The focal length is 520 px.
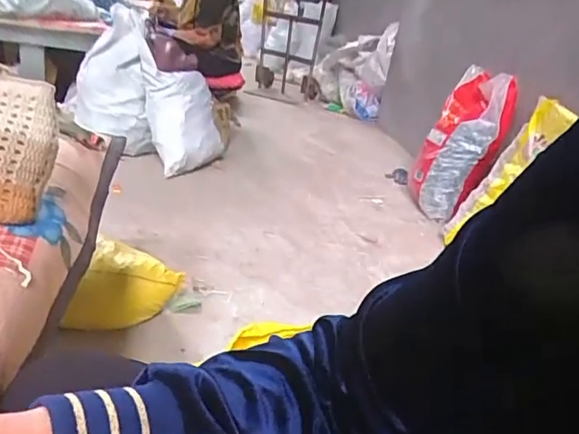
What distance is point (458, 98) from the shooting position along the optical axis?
2330mm

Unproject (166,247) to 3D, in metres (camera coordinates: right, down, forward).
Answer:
(-0.400, 0.102, 1.694)

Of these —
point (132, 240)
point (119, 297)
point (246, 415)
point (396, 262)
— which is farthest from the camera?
point (396, 262)

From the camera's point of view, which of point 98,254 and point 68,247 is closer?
point 68,247

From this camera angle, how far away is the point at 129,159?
2.186 m

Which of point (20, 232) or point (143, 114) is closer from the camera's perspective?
point (20, 232)

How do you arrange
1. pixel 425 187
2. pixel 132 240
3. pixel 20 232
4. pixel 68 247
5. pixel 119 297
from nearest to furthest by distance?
1. pixel 20 232
2. pixel 68 247
3. pixel 119 297
4. pixel 132 240
5. pixel 425 187

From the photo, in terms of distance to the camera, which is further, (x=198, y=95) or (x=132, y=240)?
(x=198, y=95)

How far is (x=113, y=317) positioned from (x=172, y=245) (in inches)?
20.37

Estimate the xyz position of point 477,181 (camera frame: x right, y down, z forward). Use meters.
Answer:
(0.745, -0.137, 2.091)

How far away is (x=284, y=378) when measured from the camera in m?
0.314

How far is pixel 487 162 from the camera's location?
7.059 feet

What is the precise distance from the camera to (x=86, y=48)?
7.414 feet

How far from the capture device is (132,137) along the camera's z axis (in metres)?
2.213

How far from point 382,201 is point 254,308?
3.687ft

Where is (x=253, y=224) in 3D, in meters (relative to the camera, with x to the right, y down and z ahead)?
(-0.134, 0.028, 1.937)

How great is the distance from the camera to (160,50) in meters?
2.472

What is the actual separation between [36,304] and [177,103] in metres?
1.803

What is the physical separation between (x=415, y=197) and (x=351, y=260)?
0.876 metres

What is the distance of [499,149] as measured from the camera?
2214mm

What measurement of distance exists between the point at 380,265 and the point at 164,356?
94.4 centimetres

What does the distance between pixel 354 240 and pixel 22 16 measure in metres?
1.583

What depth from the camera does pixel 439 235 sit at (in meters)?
2.276
